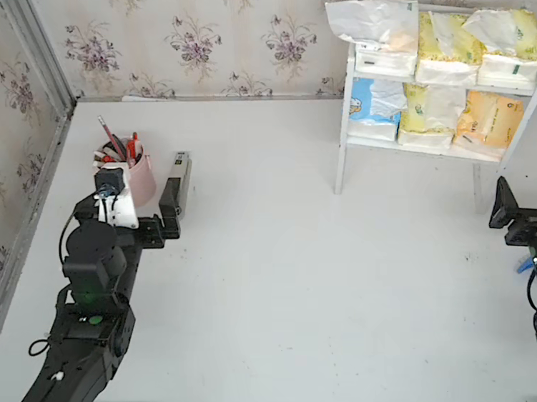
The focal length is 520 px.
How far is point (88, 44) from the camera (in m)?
1.141
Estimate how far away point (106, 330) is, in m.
0.599
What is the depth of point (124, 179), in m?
0.691
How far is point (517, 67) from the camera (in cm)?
76.6
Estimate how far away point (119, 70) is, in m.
1.199
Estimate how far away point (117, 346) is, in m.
0.608
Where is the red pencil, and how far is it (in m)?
(114, 138), 0.992 m
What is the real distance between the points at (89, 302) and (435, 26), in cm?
61.2
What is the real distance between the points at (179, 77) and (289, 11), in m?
0.305
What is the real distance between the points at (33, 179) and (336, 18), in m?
0.750
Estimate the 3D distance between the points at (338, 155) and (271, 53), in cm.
34.3
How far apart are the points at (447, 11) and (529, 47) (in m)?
0.137
